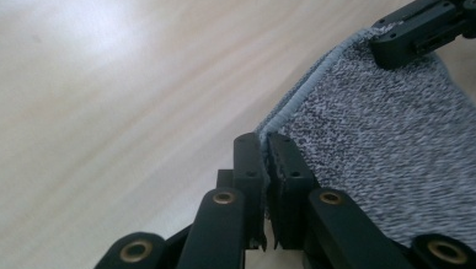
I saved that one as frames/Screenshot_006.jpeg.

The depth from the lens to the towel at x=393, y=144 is 14.4 centimetres.
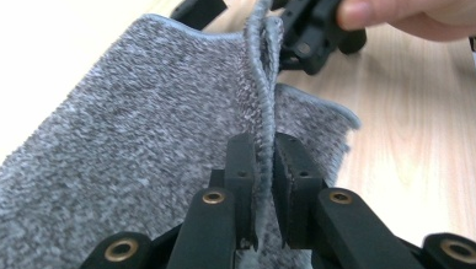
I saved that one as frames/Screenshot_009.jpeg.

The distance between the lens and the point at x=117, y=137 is 14.1 centimetres.
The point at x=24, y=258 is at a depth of 10.8 centimetres.
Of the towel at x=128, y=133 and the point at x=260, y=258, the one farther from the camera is the towel at x=128, y=133.
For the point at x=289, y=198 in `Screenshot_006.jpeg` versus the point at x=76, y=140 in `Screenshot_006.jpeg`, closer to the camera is the point at x=289, y=198 in `Screenshot_006.jpeg`.
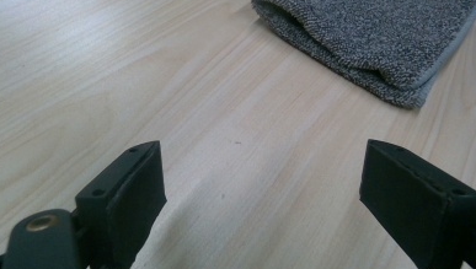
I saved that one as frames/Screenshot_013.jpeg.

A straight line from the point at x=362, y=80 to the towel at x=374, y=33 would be 3.8 centimetres long.
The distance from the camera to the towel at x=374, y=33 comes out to 18.6 centimetres.
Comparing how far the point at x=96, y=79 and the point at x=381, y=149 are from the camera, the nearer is the point at x=381, y=149.
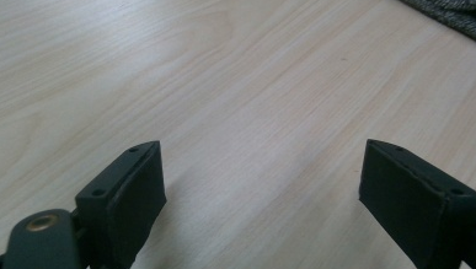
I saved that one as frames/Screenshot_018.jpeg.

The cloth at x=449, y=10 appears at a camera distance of 18.8 centimetres.
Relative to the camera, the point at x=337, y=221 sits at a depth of 11.1 centimetres.
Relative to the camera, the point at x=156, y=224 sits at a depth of 10.5 centimetres.
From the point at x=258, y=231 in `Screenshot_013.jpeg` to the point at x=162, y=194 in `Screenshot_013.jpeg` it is 5.4 centimetres.
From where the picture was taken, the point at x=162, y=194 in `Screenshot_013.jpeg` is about 9.2 centimetres away.
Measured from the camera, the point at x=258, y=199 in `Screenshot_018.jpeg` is 11.3 centimetres away.
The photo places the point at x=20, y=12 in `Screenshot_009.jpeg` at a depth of 18.7 centimetres.
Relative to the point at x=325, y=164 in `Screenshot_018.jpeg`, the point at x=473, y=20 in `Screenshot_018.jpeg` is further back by 5.8 centimetres.
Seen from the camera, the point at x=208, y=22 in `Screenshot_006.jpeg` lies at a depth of 20.3 centimetres.
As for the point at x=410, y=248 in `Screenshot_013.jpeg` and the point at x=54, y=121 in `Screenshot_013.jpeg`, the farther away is the point at x=54, y=121 in `Screenshot_013.jpeg`.
